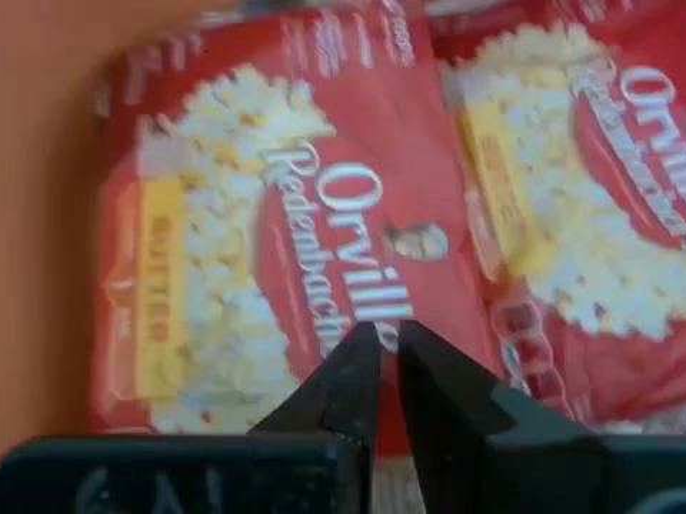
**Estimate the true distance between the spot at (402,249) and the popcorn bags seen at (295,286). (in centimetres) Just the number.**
2.8

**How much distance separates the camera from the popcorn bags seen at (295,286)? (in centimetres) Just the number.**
11.2

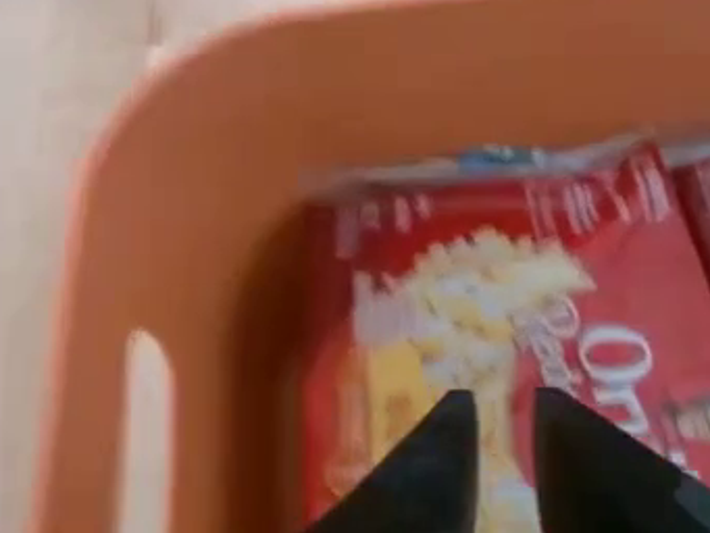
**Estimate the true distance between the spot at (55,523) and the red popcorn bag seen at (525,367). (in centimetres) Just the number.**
9.7

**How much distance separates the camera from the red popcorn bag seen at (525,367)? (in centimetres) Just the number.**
15.1

